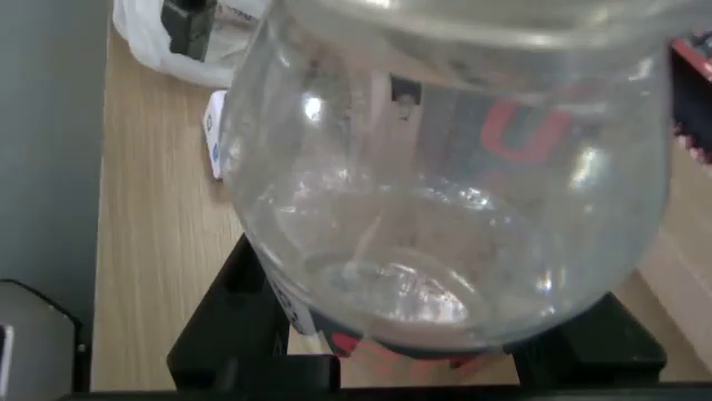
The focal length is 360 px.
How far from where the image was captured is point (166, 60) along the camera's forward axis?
44.6 centimetres

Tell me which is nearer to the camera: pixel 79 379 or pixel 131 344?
pixel 131 344

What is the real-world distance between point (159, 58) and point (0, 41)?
122.4 centimetres

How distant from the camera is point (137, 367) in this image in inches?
11.40

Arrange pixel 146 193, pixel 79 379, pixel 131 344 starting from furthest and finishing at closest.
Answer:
pixel 79 379 > pixel 146 193 > pixel 131 344

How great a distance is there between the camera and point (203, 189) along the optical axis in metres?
0.404

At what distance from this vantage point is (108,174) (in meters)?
0.365

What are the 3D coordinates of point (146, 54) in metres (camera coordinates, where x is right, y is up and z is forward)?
(-0.264, 0.184, 0.452)

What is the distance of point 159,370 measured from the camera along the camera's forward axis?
0.968 feet

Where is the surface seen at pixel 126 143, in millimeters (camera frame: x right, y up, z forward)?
(-250, 62, 392)

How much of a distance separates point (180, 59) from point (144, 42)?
2.18 inches

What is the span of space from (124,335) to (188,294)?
59 mm

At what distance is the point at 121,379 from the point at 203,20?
0.387 m

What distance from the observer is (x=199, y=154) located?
42.7cm

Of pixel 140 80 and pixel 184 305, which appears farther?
pixel 140 80

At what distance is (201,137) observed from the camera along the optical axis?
0.442 m

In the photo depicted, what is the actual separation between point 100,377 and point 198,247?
131 millimetres

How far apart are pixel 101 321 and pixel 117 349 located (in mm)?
27

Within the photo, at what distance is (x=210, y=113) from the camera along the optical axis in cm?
42.8

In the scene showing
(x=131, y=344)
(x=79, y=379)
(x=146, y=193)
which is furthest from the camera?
(x=79, y=379)

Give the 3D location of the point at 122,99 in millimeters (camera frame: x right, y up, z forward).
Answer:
(-273, 118, 421)

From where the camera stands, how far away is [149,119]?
423mm
